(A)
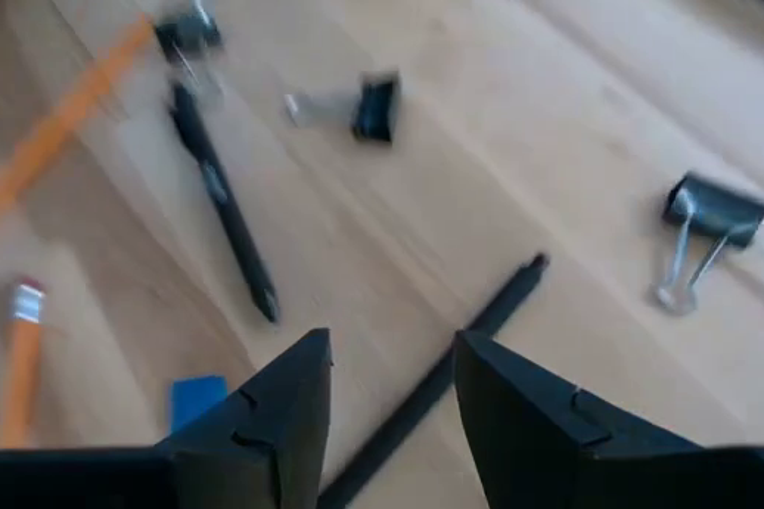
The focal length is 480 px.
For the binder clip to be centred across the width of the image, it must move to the left.
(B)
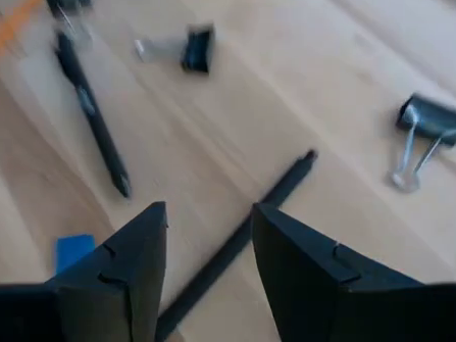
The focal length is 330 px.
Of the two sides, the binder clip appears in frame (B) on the right.
